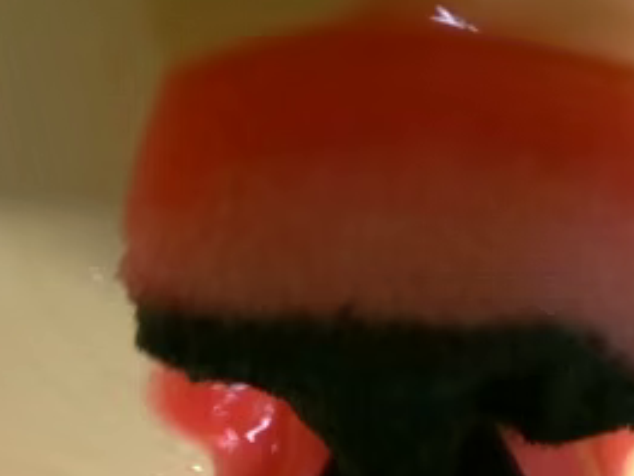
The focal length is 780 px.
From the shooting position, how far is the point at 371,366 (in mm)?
65

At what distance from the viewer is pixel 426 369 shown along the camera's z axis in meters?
0.065

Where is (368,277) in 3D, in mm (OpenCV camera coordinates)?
(4, 3, 64)

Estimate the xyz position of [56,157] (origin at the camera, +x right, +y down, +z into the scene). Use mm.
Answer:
(-24, -8, 76)

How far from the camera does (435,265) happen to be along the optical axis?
0.064 meters

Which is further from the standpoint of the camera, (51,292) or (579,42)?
(51,292)

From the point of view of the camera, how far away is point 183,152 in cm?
7.1

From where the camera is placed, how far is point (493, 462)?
0.077m

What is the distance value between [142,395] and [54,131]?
0.127 ft

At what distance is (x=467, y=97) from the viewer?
0.065 m

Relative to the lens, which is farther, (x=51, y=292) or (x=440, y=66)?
(x=51, y=292)

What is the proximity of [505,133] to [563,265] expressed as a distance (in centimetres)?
1.2

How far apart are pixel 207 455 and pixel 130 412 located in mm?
12

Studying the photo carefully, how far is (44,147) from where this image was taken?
0.075 metres

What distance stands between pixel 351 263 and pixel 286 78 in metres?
0.017

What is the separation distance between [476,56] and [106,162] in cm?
3.6

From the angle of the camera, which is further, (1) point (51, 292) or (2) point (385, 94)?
(1) point (51, 292)

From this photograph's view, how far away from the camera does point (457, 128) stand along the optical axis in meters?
0.064

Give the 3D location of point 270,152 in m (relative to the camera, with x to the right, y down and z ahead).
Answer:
(-0.004, -0.007, 0.067)

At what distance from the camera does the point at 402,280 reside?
0.064 meters
